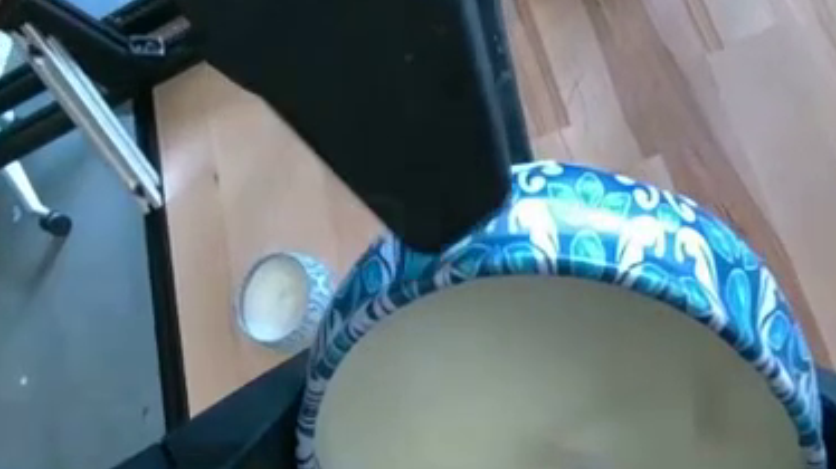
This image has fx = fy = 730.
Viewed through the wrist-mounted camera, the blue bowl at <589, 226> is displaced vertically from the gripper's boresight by 3 cm up.
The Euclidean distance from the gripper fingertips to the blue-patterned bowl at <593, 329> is 2 cm.
